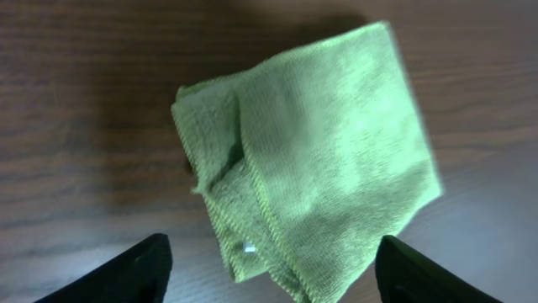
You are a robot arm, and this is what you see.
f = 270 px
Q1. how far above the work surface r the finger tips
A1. 7.4 cm

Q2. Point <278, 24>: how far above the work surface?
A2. 0.0 cm

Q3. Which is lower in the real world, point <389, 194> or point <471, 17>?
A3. Point <471, 17>

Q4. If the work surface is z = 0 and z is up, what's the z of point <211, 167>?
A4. 2.8 cm

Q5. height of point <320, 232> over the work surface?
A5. 4.0 cm

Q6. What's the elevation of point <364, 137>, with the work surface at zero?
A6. 3.8 cm

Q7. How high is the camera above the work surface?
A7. 16.1 cm

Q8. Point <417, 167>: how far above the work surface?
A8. 4.0 cm

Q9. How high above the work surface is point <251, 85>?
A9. 3.3 cm

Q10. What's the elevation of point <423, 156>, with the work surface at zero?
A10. 4.0 cm

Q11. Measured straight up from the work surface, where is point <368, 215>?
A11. 4.2 cm

